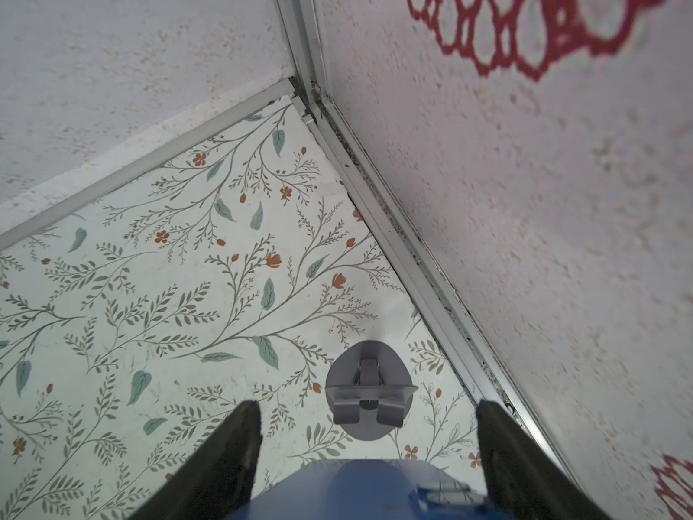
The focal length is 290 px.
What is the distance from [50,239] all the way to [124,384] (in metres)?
0.176

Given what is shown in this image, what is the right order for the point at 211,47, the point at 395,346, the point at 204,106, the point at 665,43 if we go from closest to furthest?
the point at 665,43 < the point at 395,346 < the point at 211,47 < the point at 204,106

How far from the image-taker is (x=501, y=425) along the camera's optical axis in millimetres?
78

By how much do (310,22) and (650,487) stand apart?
47.7cm

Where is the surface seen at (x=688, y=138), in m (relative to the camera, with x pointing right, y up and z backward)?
(0.110, 0.037, -0.083)

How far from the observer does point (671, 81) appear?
0.262 ft

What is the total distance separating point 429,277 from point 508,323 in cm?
10.9

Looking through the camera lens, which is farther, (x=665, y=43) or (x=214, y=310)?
(x=214, y=310)

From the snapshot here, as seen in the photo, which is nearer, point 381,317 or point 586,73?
point 586,73

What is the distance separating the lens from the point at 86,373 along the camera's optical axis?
0.319 meters

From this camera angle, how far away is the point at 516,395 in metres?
0.315

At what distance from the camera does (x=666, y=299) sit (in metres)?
0.116

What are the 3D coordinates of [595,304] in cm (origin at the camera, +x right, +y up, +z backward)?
(14.3, -2.4, -15.5)

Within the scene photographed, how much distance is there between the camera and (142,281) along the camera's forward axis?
1.090ft

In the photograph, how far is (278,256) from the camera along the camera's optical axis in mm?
325

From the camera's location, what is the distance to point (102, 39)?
272 mm

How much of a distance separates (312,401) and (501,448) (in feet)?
0.809

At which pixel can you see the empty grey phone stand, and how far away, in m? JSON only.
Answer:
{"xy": [369, 395], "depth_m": 0.240}
